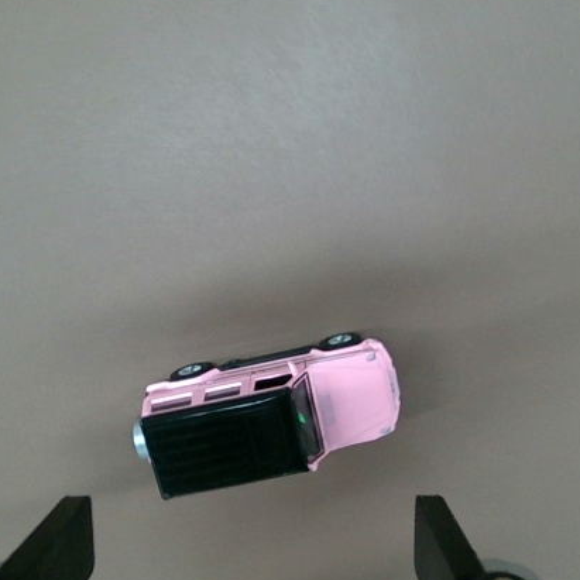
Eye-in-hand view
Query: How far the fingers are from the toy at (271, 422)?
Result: around 7.6 centimeters
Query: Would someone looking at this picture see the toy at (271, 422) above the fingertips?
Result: yes
